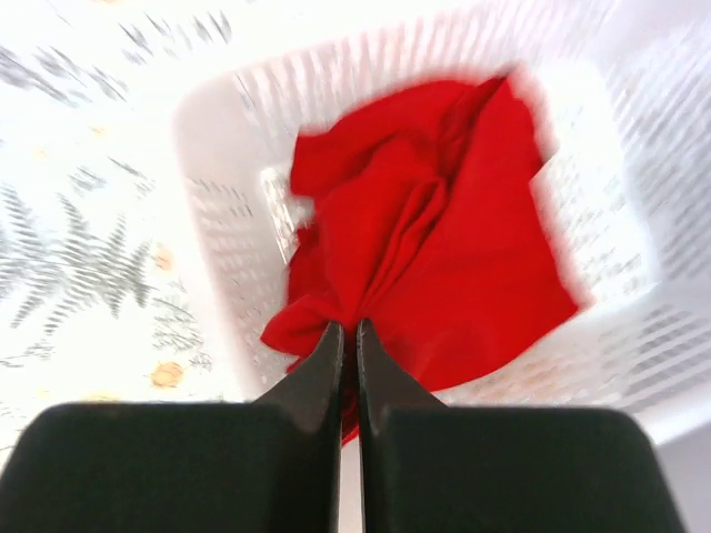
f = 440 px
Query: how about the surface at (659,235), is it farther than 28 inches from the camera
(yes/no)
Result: No
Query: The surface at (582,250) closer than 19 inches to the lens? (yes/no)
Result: Yes
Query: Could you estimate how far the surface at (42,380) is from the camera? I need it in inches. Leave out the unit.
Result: 11
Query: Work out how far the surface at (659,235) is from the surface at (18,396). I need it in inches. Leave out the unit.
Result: 19
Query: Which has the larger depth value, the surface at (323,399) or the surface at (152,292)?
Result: surface at (152,292)
